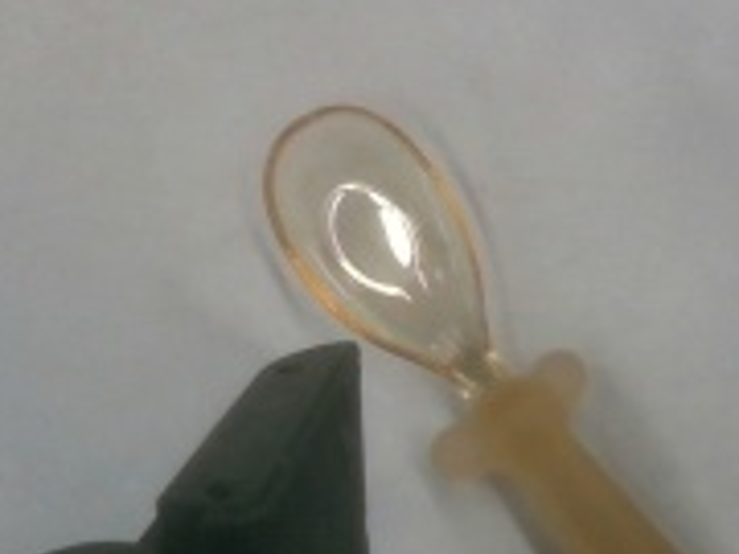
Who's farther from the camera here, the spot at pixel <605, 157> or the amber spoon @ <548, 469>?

spot at pixel <605, 157>

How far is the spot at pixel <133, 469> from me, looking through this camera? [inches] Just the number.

5.8

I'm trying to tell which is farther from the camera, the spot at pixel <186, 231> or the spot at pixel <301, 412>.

spot at pixel <186, 231>

